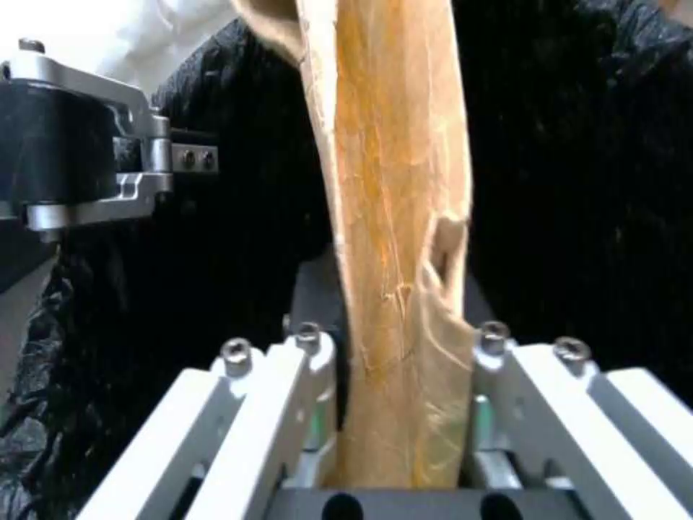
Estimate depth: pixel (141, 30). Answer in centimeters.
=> around 45.0 centimeters
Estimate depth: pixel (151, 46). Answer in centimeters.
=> around 46.6 centimeters
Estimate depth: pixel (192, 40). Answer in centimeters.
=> around 50.5 centimeters
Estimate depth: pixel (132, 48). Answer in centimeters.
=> around 44.6 centimeters
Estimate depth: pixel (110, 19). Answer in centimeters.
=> around 42.5 centimeters
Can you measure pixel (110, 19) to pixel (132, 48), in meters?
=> around 0.030 meters
